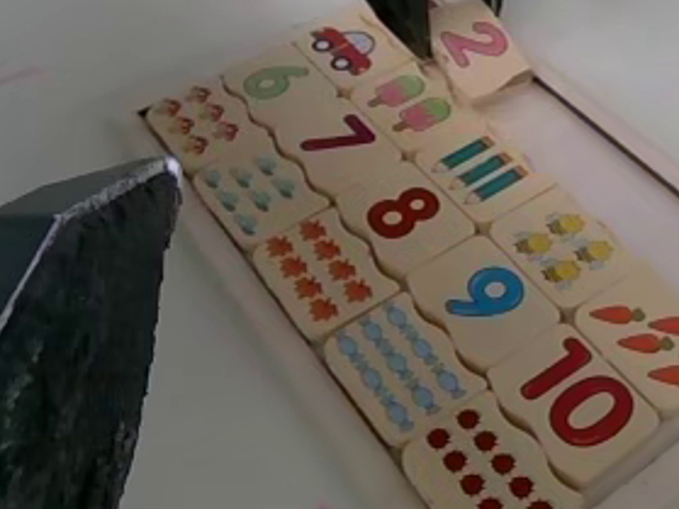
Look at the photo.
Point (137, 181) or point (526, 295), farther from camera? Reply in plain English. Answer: Of point (137, 181) and point (526, 295), the more remote from the camera is point (526, 295).
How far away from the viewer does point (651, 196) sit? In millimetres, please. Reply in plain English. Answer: The picture puts point (651, 196) at a depth of 268 millimeters.
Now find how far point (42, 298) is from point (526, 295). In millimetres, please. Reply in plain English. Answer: The direct distance between point (526, 295) and point (42, 298) works out to 190 millimeters.
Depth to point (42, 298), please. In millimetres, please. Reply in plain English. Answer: Point (42, 298) sits 72 millimeters from the camera.
